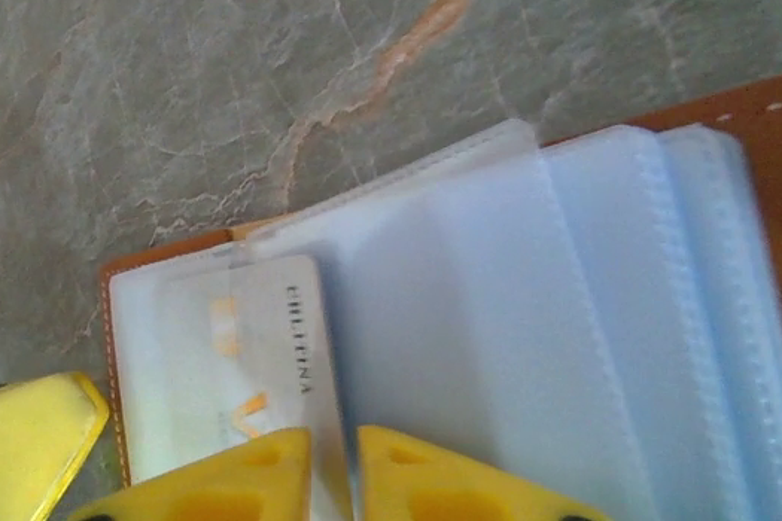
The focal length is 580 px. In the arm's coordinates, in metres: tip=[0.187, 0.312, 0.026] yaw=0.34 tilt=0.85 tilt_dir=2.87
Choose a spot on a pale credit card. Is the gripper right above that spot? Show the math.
Pale credit card: pixel (248, 362)
Where the gripper would land: (345, 451)
Offset right in the image ≈ -0.025 m
Offset up in the image ≈ 0.011 m
Image right, in the arm's axes = (cos(yaw), sin(yaw)) = (cos(0.34), sin(0.34)) = (0.943, 0.333)
Image up, in the arm's axes = (-sin(yaw), cos(yaw)) = (-0.333, 0.943)
Move = offset right × image right + offset up × image up = -0.025 × (0.943, 0.333) + 0.011 × (-0.333, 0.943) = (-0.027, 0.002) m
Target = tip + move = (0.187, 0.312) + (-0.027, 0.002) = (0.160, 0.314) m
Distance to move = √((-0.027)² + 0.002²) = 0.027 m
Lined up (within 0.02 m)? 0.027 ≥ 0.02, so no
